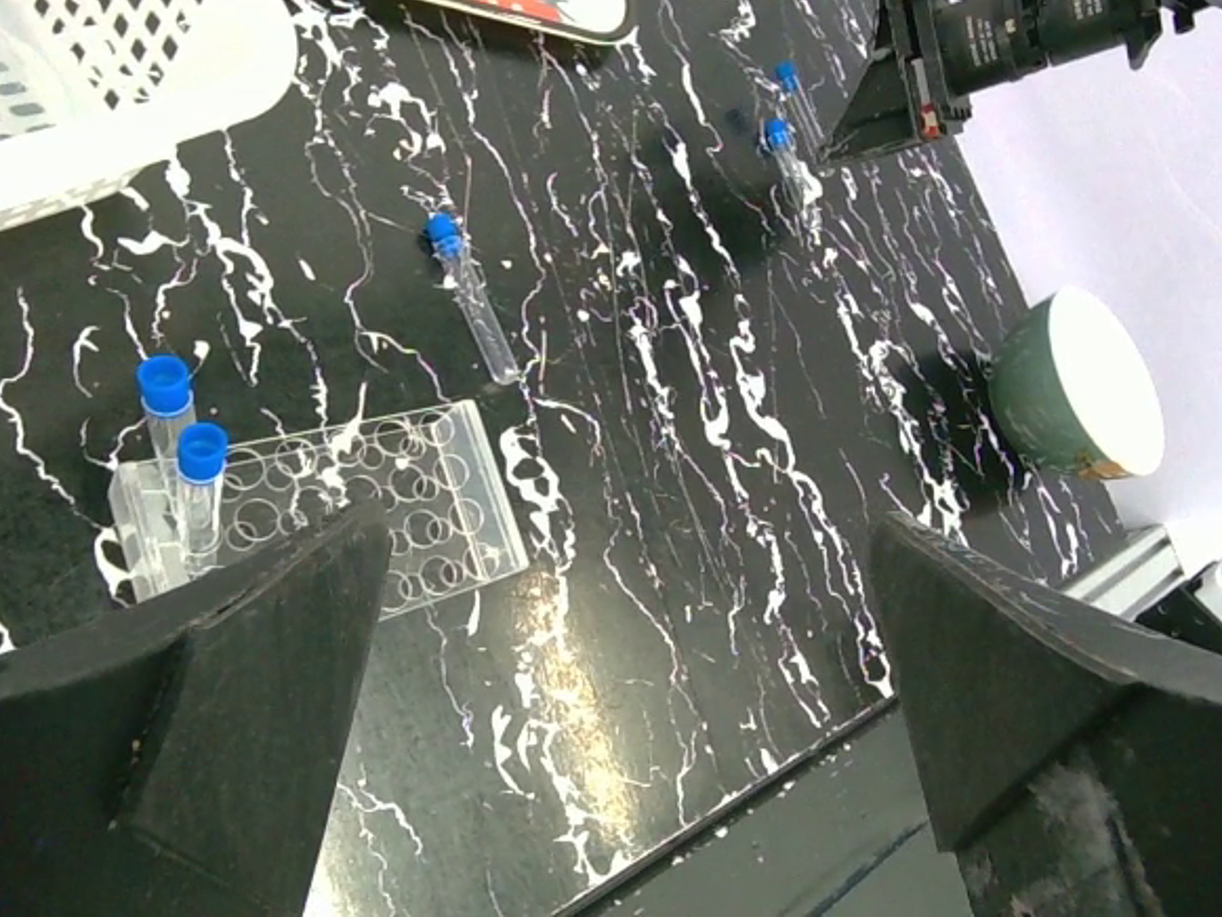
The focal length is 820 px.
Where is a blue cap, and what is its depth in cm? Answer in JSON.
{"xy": [165, 375], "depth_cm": 23.2}
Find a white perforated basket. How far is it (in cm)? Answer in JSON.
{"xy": [127, 28], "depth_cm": 29.4}
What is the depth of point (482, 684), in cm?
34.4
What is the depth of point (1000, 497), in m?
0.624
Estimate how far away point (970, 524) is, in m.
0.590
